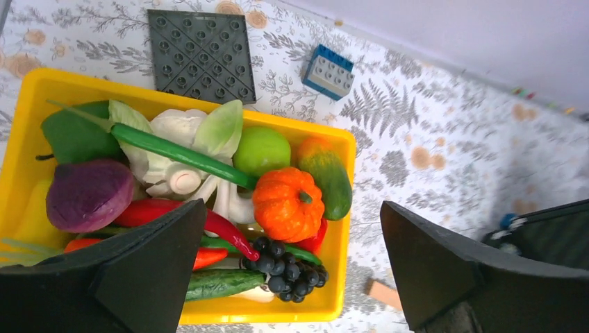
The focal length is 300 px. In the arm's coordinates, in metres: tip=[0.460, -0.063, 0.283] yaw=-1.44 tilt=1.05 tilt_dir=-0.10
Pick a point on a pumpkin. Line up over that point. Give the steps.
Pumpkin: pixel (287, 204)
Spot straight below the gripper: (229, 208)
Gap right in the picture: about 0.047 m
Gap up in the picture: about 0.004 m
Picture right, in the arm's axes = (cos(yaw), sin(yaw)) = (cos(-1.44), sin(-1.44)) = (0.130, -0.991)
Picture up, in the arm's axes = (-sin(yaw), cos(yaw)) = (0.991, 0.130)
Move = gap right * picture right + gap up * picture up = 0.047 * (0.130, -0.991) + 0.004 * (0.991, 0.130) = (0.010, -0.046) m
New position = tip + move = (0.460, -0.063) + (0.010, -0.046) = (0.470, -0.109) m
Length of the move = sqrt(0.010^2 + (-0.046)^2) = 0.047 m
Lined up before the move (within 0.02 m)? 0.047 >= 0.02, so no
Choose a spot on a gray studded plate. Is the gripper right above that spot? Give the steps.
Gray studded plate: pixel (200, 55)
Spot straight below the gripper: (229, 208)
Gap right in the picture: about -0.035 m
Gap up in the picture: about 0.201 m
Picture right, in the arm's axes = (cos(yaw), sin(yaw)) = (cos(-1.44), sin(-1.44)) = (0.130, -0.991)
Picture up, in the arm's axes = (-sin(yaw), cos(yaw)) = (0.991, 0.130)
Move = gap right * picture right + gap up * picture up = -0.035 * (0.130, -0.991) + 0.201 * (0.991, 0.130) = (0.195, 0.061) m
New position = tip + move = (0.460, -0.063) + (0.195, 0.061) = (0.655, -0.002) m
Length of the move = sqrt(0.195^2 + 0.061^2) = 0.204 m
Lined up (within 0.02 m)? 0.204 >= 0.02, so no
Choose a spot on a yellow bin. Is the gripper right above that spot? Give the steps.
Yellow bin: pixel (89, 87)
Spot straight below the gripper: (229, 208)
Gap right in the picture: about -0.144 m
Gap up in the picture: about 0.124 m
Picture right, in the arm's axes = (cos(yaw), sin(yaw)) = (cos(-1.44), sin(-1.44)) = (0.130, -0.991)
Picture up, in the arm's axes = (-sin(yaw), cos(yaw)) = (0.991, 0.130)
Move = gap right * picture right + gap up * picture up = -0.144 * (0.130, -0.991) + 0.124 * (0.991, 0.130) = (0.104, 0.159) m
New position = tip + move = (0.460, -0.063) + (0.104, 0.159) = (0.564, 0.096) m
Length of the move = sqrt(0.104^2 + 0.159^2) = 0.190 m
Lined up (within 0.02 m)? 0.190 >= 0.02, so no
